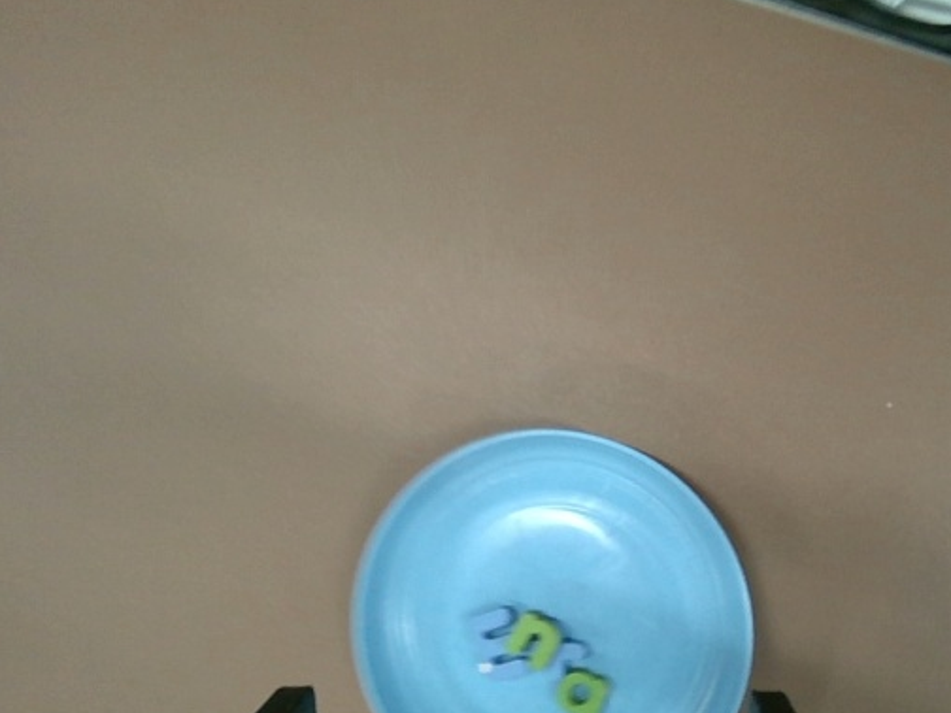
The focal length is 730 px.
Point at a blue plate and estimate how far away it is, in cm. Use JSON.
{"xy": [553, 612], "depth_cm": 38.0}
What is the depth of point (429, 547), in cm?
38.2
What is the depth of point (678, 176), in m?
0.373
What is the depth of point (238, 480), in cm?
40.7
